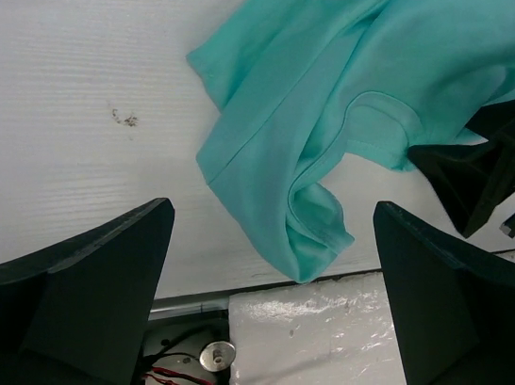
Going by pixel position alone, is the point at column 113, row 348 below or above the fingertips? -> below
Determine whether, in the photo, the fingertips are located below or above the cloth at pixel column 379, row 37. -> below
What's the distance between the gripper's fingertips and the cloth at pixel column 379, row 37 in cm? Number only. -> 14.2
